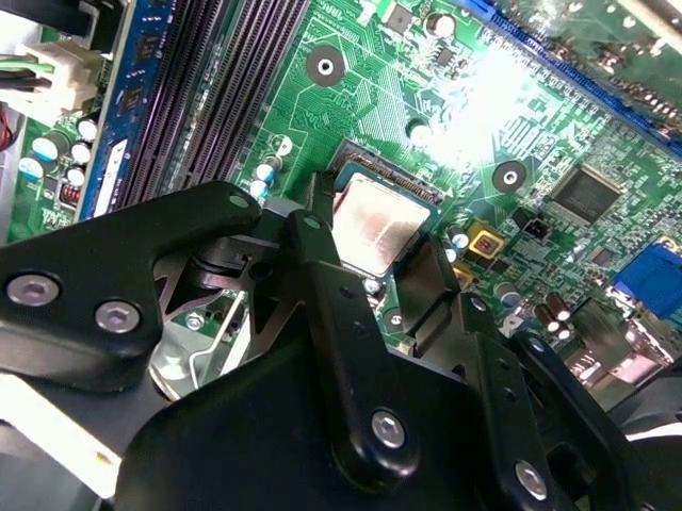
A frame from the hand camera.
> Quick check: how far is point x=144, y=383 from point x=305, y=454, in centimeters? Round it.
It comes to 3 centimeters.
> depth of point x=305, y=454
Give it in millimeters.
Estimated at 62 millimeters.
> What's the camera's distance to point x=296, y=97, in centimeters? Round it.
That's 14 centimeters.
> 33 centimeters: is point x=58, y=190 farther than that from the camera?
Nope
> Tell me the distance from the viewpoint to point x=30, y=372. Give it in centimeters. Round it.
I'd estimate 6 centimeters.
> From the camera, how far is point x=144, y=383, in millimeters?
The depth is 69 millimeters.
